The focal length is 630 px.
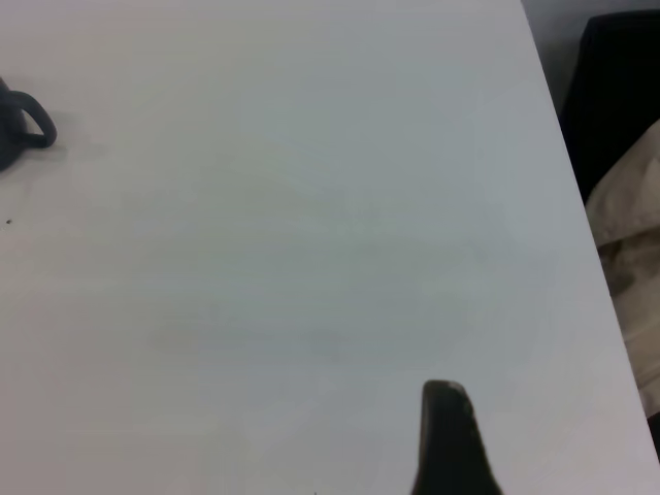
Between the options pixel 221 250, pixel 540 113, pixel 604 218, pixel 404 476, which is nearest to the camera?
pixel 404 476

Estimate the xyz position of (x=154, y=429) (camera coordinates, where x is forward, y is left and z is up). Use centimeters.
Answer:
(45.5, 12.2, -12.7)

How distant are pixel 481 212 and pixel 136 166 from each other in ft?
1.019

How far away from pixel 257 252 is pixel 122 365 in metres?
0.139

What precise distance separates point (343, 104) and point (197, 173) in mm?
160

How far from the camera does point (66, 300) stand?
0.500 metres

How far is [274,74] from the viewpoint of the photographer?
2.062ft

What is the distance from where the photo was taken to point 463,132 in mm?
604

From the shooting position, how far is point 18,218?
1.755ft

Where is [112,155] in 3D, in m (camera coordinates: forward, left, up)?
(0.570, 0.191, 0.088)

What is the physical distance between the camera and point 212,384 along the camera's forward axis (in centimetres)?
47.3

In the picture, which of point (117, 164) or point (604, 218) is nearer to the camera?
point (117, 164)

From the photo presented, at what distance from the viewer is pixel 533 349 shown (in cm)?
49.8

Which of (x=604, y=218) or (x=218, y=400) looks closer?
(x=218, y=400)

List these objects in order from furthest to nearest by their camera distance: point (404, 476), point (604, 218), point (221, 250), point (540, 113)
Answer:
point (604, 218), point (540, 113), point (221, 250), point (404, 476)

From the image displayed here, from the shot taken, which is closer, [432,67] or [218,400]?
[218,400]

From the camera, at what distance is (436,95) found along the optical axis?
0.625m

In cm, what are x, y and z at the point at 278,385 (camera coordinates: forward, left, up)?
(47.4, 3.4, -10.0)

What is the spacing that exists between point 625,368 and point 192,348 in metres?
0.337

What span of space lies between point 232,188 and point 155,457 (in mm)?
235

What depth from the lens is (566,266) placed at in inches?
21.12

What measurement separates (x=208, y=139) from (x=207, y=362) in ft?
0.711

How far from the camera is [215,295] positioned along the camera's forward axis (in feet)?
1.667
